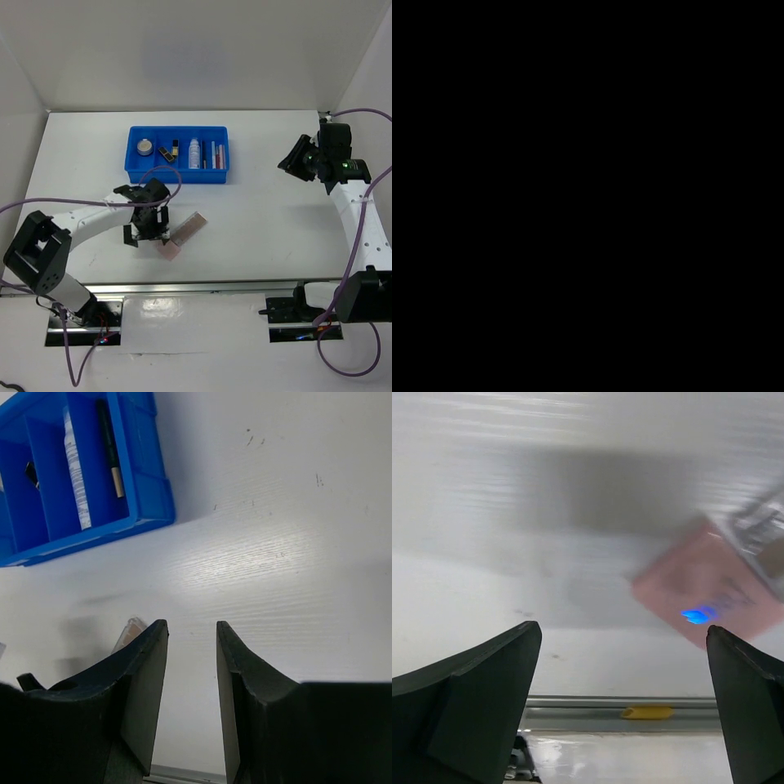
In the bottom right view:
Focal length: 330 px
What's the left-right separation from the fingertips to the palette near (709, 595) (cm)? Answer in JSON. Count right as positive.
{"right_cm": 4.4}
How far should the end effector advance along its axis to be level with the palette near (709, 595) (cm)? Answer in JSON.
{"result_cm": 2.2}
